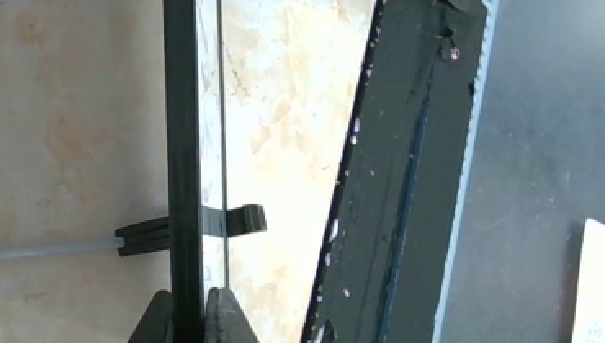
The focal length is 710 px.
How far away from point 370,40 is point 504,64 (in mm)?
166

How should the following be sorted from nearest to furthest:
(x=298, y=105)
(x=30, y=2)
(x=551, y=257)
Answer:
(x=30, y=2), (x=298, y=105), (x=551, y=257)

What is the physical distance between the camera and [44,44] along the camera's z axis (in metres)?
0.29

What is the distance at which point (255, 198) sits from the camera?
14.94 inches

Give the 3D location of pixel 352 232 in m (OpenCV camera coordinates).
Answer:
(0.028, 0.038, 0.438)

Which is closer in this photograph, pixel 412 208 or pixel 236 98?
pixel 236 98

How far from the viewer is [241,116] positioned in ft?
1.23

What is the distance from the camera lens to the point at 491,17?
0.58 m

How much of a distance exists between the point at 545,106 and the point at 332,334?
1.049 ft

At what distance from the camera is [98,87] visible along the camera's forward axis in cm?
30.9

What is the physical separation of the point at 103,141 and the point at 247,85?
0.10 meters

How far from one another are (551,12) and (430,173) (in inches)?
9.57

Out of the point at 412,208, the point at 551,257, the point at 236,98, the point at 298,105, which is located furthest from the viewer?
the point at 551,257

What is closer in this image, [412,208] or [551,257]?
[412,208]

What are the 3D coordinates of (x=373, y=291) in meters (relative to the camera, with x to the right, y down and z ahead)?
(0.043, 0.076, 0.450)

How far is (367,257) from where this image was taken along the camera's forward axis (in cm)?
44.7

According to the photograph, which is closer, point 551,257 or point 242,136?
point 242,136

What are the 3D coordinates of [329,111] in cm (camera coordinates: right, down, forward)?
(1.4, -3.5, 43.0)

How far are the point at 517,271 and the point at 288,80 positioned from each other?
11.11 inches

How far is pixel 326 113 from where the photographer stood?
42.8 centimetres

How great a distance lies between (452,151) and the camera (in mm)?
522

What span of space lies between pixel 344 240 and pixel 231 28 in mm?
144

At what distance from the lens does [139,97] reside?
1.070 ft
